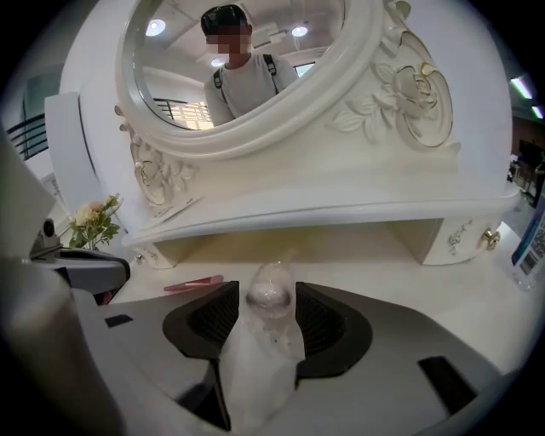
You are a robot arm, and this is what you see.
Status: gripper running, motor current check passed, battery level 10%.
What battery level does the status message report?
The battery level is 10%.
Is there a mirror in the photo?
Yes, there is.
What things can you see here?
Mirror, white dressing table, flowers, reddish stick, clear rounded object, gripper, reflected person, bottle
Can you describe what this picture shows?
A wide-angle view from a gripper facing a white dressing table with a carved mirror, with a clear, rounded object between the gripper's black jaws and a person in a cap reflected in the mirror.
Give the depth of the point at pixel (193,283) relative to the camera. I need it in meters.
0.163 m.
Measure the point at pixel (193,283) to the spot at (295,210), straight line. I need it in meters.
They're about 0.183 m apart.
